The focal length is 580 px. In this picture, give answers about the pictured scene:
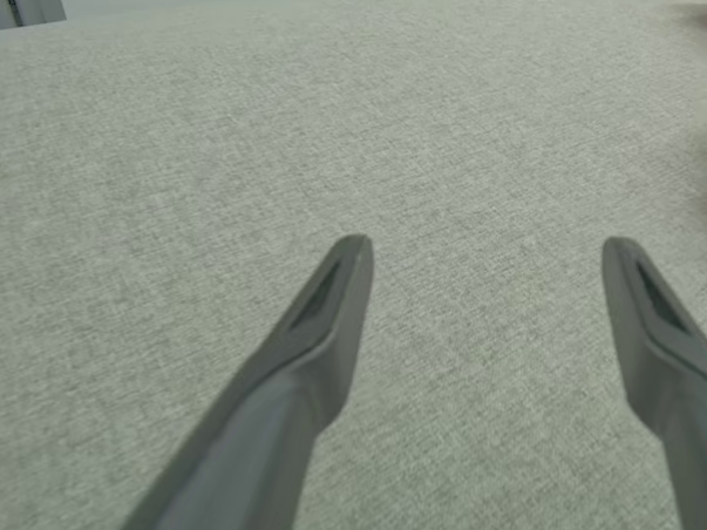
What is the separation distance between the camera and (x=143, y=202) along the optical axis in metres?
0.20

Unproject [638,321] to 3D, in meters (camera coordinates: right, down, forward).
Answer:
(0.042, 0.009, 0.079)

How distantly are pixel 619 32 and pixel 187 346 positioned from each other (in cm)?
31.9

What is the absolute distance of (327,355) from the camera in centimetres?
8.3

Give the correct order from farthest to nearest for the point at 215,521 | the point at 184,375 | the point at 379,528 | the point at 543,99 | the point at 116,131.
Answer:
the point at 543,99, the point at 116,131, the point at 184,375, the point at 379,528, the point at 215,521

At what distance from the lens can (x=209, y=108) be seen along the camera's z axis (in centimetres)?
24.0

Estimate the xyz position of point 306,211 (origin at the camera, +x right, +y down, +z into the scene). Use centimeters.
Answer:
(-1.4, -1.8, 19.7)

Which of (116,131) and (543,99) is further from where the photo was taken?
(543,99)

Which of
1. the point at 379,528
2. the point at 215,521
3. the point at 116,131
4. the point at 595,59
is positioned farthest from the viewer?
the point at 595,59

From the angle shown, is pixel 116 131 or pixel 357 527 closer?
pixel 357 527

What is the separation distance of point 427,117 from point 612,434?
15.0 centimetres

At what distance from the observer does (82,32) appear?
303 mm

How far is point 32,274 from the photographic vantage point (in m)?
0.18

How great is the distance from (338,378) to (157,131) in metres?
0.17

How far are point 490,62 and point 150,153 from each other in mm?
168

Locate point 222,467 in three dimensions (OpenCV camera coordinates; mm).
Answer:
(-14, 23, 70)

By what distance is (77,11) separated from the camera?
1.911 ft

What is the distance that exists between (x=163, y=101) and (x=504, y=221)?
145 millimetres

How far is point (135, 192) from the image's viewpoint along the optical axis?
202 mm

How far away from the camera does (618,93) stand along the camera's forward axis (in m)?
0.27

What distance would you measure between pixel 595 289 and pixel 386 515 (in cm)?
9.6

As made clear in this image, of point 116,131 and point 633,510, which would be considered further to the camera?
point 116,131

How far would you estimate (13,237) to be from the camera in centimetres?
18.8
